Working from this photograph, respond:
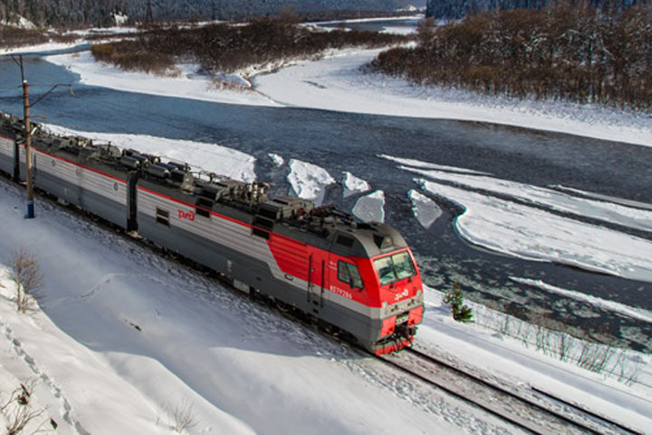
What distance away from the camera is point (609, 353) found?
702 inches

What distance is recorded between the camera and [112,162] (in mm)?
22938

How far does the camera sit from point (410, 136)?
167 ft

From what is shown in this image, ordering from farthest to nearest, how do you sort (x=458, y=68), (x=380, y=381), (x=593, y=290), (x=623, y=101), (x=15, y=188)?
(x=458, y=68) → (x=623, y=101) → (x=15, y=188) → (x=593, y=290) → (x=380, y=381)

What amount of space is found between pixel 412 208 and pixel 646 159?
25022 millimetres

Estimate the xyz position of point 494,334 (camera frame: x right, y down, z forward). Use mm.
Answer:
(5480, 3805, 17766)

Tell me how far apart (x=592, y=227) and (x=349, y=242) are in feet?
64.8

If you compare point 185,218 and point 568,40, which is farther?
point 568,40

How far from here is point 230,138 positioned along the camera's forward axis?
4800cm

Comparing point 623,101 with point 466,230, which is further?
point 623,101

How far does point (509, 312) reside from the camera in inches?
822

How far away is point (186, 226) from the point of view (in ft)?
64.4

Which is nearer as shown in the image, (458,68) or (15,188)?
(15,188)

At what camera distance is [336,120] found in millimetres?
57375

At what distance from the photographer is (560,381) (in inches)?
601

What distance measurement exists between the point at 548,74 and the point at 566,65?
276 inches

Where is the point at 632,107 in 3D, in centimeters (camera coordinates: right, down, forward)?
(3216, -1154, 5744)

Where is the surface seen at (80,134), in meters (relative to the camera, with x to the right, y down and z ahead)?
(-20.67, -6.97, 46.03)

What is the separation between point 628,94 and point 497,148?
21830 mm

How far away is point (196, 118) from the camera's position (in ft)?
184

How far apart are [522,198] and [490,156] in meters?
11.6

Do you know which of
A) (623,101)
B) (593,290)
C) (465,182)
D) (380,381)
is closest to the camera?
(380,381)

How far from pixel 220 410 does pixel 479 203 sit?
76.6 feet
